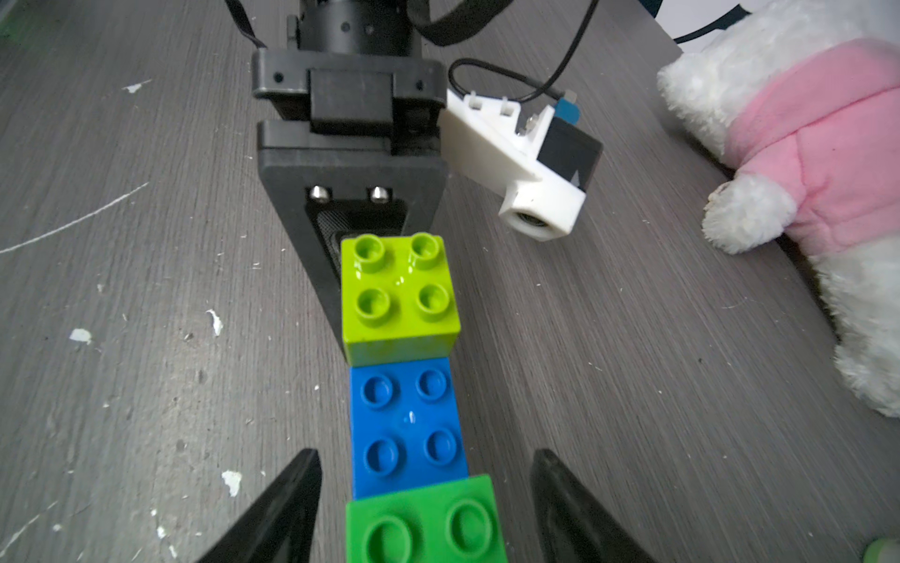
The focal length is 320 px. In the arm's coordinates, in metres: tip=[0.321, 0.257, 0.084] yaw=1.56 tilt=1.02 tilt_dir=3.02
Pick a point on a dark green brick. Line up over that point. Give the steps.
Dark green brick: pixel (423, 526)
Going straight down, the gripper lands at: (437, 463)
Gap right in the picture ≈ -0.008 m
Gap up in the picture ≈ -0.012 m
Picture right, in the arm's axes = (cos(yaw), sin(yaw)) = (cos(1.56), sin(1.56)) = (0.011, 1.000)
Picture up, in the arm's axes = (-sin(yaw), cos(yaw)) = (-1.000, 0.011)
Move = gap right * picture right + gap up * picture up = -0.008 * (0.011, 1.000) + (-0.012) * (-1.000, 0.011) = (0.012, -0.008) m
New position = tip + move = (0.321, 0.257) + (0.012, -0.008) = (0.333, 0.249) m
Distance to move = sqrt(0.012^2 + (-0.008)^2) = 0.014 m
Lined up to begin with (within 0.02 m)? 0.014 < 0.02, so yes
